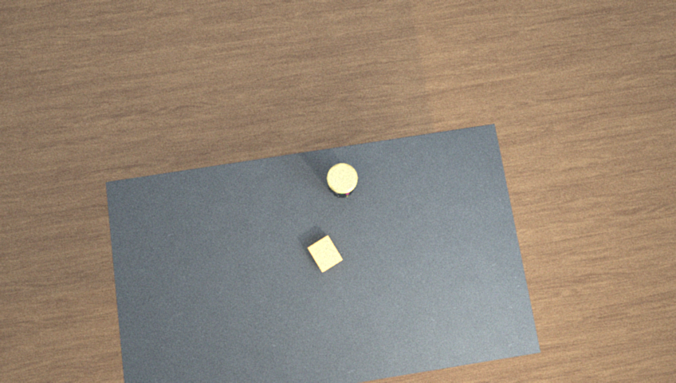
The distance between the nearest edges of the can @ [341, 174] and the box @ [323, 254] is 96 mm.
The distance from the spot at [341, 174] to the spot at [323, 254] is 205 mm.
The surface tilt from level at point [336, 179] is 0°.
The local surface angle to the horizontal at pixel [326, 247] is 0°.
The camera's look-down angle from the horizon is 84°.
